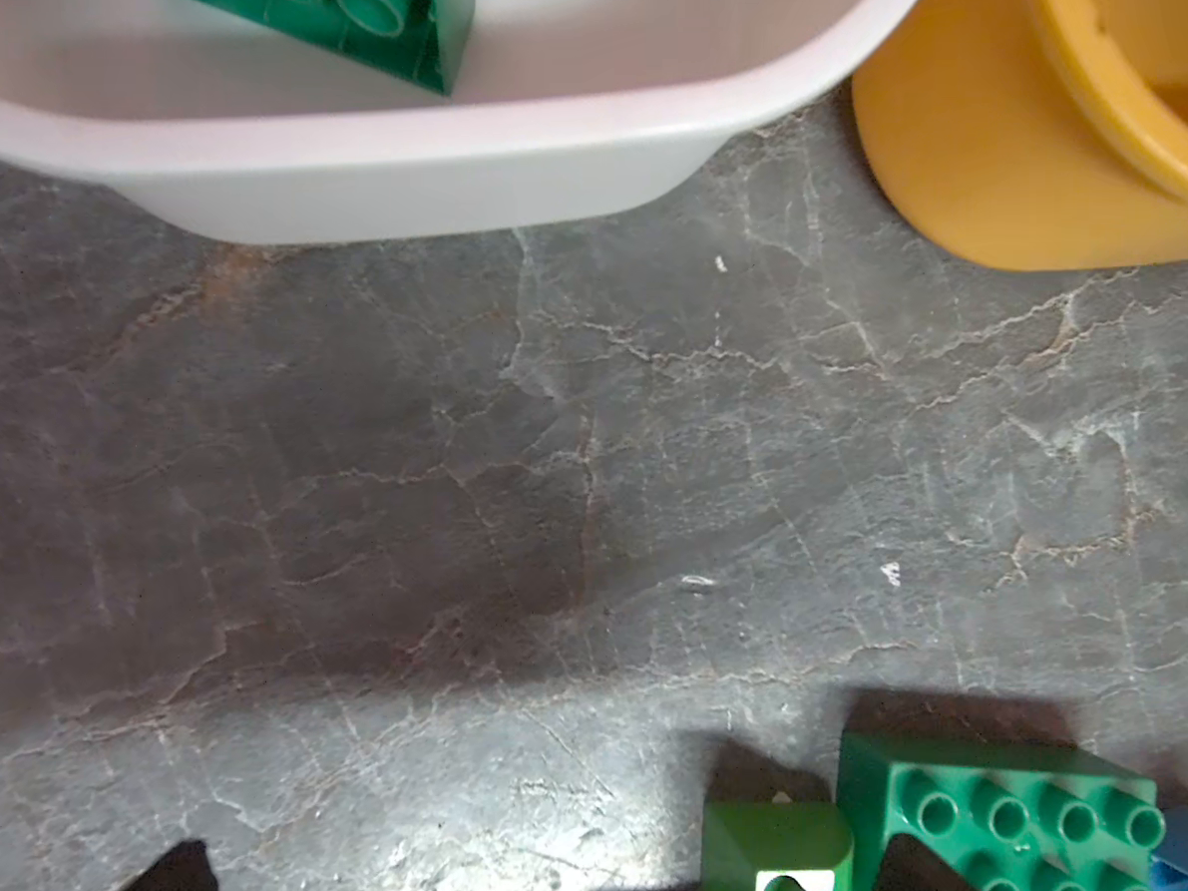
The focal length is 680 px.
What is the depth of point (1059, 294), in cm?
16.6
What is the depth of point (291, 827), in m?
0.15
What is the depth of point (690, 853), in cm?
15.8
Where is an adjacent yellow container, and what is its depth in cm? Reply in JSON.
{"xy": [1085, 42], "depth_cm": 9.3}
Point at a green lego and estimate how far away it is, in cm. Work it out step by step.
Pixel: (1039, 819)
Endpoints: (848, 822), (1155, 845)
Apparent size = sqrt((1155 - 848)^2 + (845 - 822)^2) = 308 px
Physical size ≈ 6.4 cm
Depth = focal length * physical size / apparent size = 680 * 6.4 / 308 = 14.1 cm
